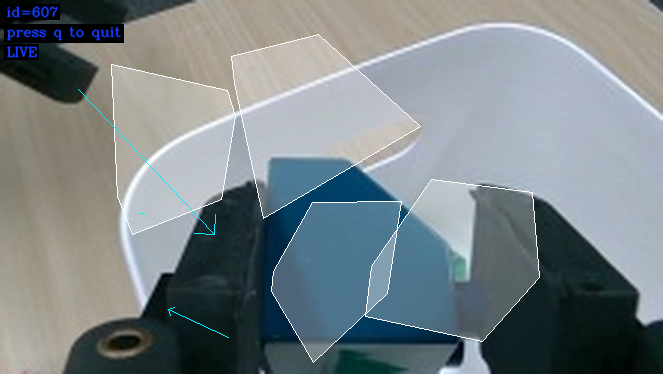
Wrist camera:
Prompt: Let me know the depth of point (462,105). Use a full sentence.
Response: The distance from the camera to point (462,105) is 28cm.

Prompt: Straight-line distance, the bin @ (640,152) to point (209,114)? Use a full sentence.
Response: The bin @ (640,152) and point (209,114) are 27cm apart.

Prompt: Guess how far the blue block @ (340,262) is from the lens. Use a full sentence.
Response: Along the camera's viewing axis, the blue block @ (340,262) is 10cm out.

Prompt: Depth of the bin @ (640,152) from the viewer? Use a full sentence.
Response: The bin @ (640,152) has a depth from the camera of 23cm.

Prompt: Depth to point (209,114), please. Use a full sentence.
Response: From where the picture was taken, point (209,114) is about 43cm away.

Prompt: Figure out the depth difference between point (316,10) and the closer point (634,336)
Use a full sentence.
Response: In this image, point (316,10) is behind point (634,336) by roughly 42cm.

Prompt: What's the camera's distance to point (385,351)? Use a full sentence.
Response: Point (385,351) appears at a camera distance of 9cm.

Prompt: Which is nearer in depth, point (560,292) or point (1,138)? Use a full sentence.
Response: Of point (560,292) and point (1,138), the one in front from the camera's view is point (560,292).

